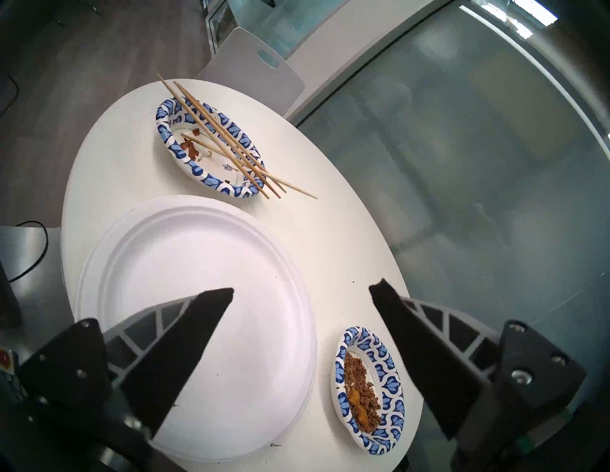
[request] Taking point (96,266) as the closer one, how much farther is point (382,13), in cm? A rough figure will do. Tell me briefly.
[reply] Estimated 86 cm.
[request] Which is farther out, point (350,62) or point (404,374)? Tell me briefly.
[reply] I think point (350,62).
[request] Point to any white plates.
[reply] (213,266)
